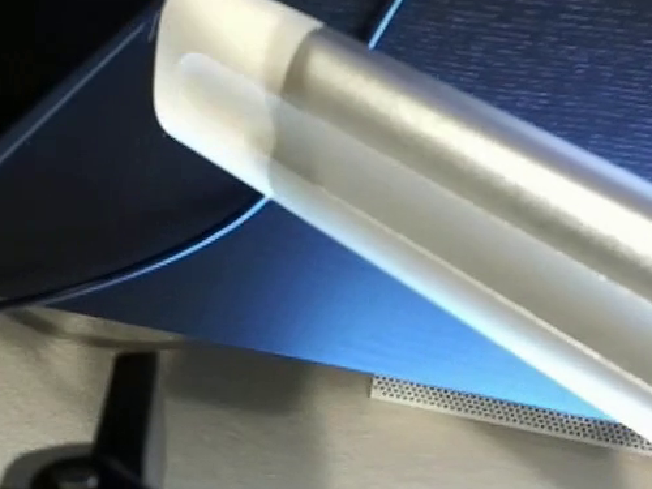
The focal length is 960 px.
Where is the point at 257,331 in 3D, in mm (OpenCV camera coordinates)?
(-41, 51, 555)

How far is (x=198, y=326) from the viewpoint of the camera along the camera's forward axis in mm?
560

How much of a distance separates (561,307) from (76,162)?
0.40m

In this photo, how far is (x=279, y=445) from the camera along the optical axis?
643 millimetres

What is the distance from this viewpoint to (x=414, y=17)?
17.98 inches

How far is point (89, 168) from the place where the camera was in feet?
1.70

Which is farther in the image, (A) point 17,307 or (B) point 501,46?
(A) point 17,307

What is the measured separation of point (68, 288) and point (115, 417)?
43.9 centimetres

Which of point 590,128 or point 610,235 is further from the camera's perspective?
point 590,128

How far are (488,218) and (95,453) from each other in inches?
3.38

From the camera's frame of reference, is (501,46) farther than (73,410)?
No

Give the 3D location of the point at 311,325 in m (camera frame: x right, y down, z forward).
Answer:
(-0.009, 0.047, 0.547)

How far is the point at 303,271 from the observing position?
20.91 inches

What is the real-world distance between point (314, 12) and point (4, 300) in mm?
261

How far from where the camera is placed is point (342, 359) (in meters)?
0.56

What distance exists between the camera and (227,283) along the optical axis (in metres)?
0.54

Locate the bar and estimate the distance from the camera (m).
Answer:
(518, 176), 0.172 m

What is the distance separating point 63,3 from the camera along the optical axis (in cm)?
28.3
